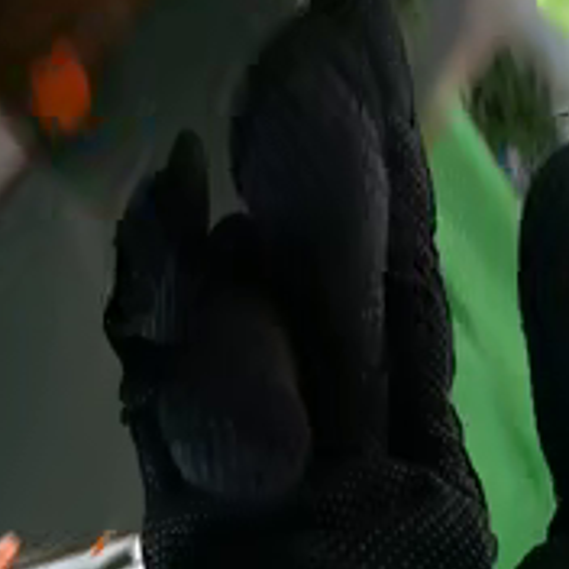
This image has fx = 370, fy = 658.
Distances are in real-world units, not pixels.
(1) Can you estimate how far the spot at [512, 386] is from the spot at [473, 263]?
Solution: approximately 28 centimeters
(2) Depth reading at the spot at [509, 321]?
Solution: approximately 128 centimeters
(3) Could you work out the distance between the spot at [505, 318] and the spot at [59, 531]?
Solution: approximately 143 centimeters
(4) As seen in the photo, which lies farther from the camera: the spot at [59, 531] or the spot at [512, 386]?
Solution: the spot at [512, 386]
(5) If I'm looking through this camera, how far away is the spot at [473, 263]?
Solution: approximately 132 centimeters
